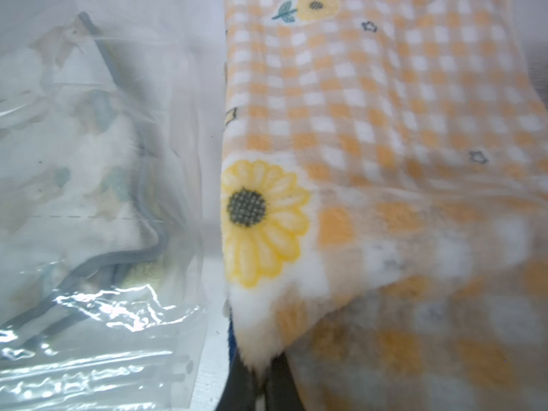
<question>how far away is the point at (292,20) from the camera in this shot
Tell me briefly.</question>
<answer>Roughly 13.3cm from the viewpoint.</answer>
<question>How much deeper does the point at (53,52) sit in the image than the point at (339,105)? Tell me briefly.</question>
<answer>by 15.5cm</answer>
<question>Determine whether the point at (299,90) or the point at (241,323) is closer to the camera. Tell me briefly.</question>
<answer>I'd say the point at (241,323).</answer>
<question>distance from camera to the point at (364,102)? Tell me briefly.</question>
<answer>Close to 11.6cm.</answer>
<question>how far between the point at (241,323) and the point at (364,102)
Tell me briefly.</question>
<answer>They're about 10.8cm apart.</answer>
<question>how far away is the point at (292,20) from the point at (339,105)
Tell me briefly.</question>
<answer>roughly 6.2cm</answer>
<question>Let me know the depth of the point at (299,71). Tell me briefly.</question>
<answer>Close to 12.1cm.</answer>
